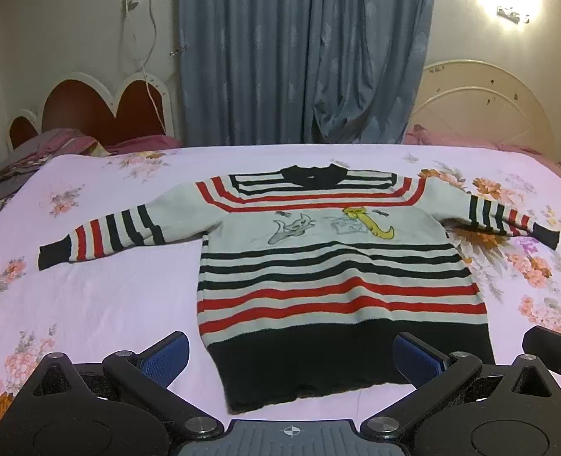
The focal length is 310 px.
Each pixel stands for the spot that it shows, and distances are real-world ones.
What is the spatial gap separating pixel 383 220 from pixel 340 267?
17.0 cm

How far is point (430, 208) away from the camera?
0.57 metres

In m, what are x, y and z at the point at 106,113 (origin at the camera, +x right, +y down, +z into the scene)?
(-1.086, -0.742, 1.636)

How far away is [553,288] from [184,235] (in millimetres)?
654

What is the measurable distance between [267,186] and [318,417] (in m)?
0.48

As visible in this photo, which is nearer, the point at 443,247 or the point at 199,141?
the point at 443,247

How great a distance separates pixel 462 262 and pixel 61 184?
3.034 feet

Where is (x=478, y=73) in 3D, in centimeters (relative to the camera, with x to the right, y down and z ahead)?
(125.6, -104.5, 153.6)

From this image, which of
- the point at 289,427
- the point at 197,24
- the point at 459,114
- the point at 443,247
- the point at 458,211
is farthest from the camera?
the point at 459,114

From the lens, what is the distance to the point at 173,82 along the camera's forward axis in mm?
1633

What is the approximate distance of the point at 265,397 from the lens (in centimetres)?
27.7

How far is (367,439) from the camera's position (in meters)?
0.05

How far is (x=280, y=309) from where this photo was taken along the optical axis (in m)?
0.37

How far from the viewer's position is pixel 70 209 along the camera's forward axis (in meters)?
0.58

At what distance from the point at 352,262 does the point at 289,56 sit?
4.955ft

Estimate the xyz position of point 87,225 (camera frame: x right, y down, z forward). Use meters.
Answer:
(-0.375, -0.013, 0.524)

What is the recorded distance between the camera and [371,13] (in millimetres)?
1320

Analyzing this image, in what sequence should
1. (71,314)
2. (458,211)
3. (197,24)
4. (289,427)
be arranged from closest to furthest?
(289,427) < (71,314) < (458,211) < (197,24)

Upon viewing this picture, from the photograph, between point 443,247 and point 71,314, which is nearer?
point 71,314

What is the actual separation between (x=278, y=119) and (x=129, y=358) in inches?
71.19

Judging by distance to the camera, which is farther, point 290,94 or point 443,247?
point 290,94

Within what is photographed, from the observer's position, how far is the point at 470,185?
677mm

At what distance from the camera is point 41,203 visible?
0.60 metres
